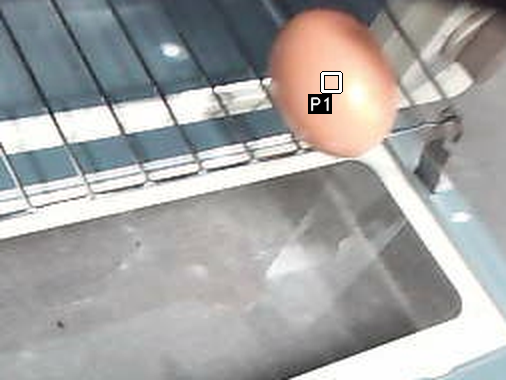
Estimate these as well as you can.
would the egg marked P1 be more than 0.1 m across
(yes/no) No
